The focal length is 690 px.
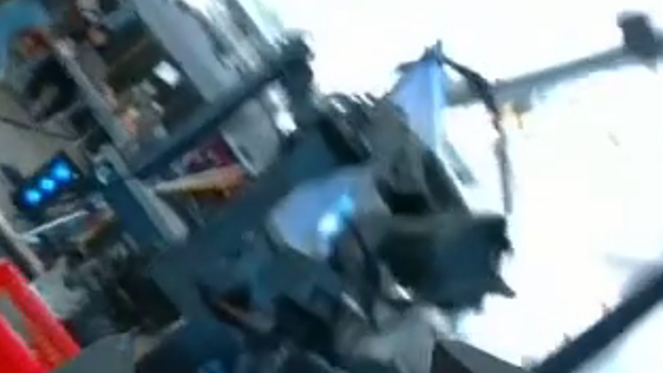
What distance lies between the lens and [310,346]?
1.595 feet

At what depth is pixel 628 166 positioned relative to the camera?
8.526ft

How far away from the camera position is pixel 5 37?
10.347 feet

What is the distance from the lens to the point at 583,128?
8.670 feet

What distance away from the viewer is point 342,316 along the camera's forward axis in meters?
0.486

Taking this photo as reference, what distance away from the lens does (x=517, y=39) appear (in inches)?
113.09

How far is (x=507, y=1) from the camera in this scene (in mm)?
2895

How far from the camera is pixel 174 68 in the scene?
3.123 m

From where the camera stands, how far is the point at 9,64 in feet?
10.444

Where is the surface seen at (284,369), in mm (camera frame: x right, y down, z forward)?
(-34, 132, 487)
